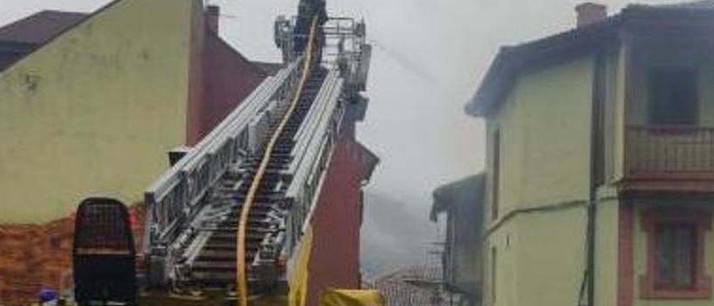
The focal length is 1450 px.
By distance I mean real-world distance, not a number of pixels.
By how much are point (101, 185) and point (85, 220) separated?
834 inches

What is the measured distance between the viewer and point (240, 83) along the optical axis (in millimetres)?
32471

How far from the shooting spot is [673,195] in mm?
25407

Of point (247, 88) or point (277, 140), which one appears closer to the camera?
point (277, 140)

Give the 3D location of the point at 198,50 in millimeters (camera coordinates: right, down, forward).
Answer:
(-3400, -2203, 31377)

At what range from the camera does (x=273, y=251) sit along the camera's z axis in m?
9.98

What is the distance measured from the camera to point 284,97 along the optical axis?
18641 mm

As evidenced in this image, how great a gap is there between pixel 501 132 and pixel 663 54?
6.74 m

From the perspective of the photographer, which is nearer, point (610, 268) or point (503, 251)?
point (610, 268)

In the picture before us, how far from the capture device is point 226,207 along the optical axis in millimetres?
11527

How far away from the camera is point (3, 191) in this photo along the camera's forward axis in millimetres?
30255

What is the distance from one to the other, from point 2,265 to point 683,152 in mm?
14040

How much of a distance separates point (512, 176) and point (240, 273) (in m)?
21.5

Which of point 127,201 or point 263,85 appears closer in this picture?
point 263,85

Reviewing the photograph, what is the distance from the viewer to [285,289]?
32.0ft

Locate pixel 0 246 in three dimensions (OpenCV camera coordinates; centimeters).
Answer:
(-732, 193, 3008)

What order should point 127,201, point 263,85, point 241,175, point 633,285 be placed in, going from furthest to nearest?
point 127,201, point 633,285, point 263,85, point 241,175

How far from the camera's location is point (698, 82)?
26.3m

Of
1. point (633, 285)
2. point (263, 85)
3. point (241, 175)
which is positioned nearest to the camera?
point (241, 175)

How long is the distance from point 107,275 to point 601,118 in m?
18.5

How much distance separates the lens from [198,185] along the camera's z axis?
11.6 meters

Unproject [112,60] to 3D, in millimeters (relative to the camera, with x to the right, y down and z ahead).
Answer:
(-5089, -1932, 30485)

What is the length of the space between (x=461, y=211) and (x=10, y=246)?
12904 mm
